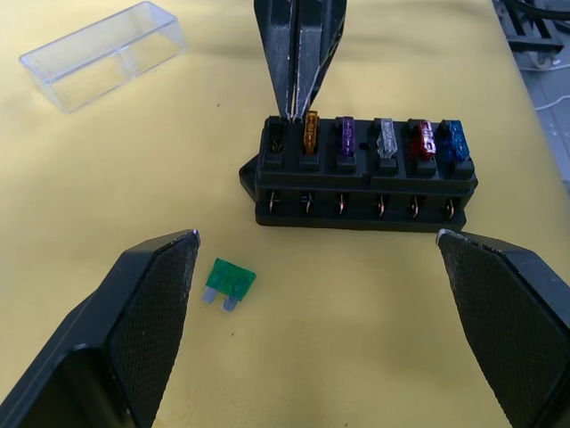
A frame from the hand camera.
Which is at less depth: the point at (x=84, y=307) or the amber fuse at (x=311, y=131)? point at (x=84, y=307)
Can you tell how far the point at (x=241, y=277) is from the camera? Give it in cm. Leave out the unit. 15.0
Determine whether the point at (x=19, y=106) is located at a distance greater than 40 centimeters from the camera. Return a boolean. false
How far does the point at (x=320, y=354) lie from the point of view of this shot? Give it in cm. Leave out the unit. 13.8
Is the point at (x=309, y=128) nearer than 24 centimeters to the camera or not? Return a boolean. true
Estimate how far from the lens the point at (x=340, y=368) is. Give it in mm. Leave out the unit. 134
